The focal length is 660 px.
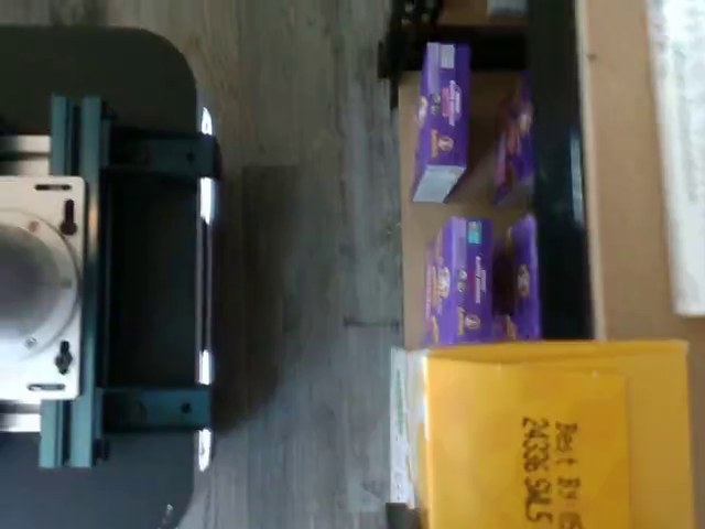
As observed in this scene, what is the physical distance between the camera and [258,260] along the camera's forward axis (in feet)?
3.288

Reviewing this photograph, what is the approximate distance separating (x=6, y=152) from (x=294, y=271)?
0.444 metres

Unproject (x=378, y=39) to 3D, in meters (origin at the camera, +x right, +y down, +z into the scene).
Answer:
(0.026, -0.373, 1.050)

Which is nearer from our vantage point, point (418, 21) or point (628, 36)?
point (628, 36)

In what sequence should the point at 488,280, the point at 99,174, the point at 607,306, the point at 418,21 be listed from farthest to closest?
the point at 418,21 > the point at 488,280 > the point at 99,174 > the point at 607,306

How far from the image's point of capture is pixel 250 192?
3.324 feet

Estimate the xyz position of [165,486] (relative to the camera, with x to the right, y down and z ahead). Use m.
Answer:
(-0.187, 0.200, 0.637)

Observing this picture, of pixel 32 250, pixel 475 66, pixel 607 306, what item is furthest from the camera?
pixel 475 66

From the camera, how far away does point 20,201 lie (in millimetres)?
584

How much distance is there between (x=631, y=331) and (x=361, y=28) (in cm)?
89.4

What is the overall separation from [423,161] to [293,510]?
1.764 feet

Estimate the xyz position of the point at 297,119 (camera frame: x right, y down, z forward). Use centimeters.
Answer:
(-9.9, -24.3, 102.9)

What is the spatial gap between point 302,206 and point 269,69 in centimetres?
22.1

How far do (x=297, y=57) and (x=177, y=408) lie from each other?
2.067 ft

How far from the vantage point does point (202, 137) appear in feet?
2.127

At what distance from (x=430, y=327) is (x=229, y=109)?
0.469 m

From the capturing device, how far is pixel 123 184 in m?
0.654

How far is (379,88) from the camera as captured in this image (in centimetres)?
104.1

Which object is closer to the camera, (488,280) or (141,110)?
(141,110)

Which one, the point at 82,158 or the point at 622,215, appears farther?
the point at 82,158

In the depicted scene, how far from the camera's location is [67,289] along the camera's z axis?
1.867 ft

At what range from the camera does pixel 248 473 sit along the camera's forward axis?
96.8 cm

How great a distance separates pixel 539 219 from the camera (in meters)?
0.331
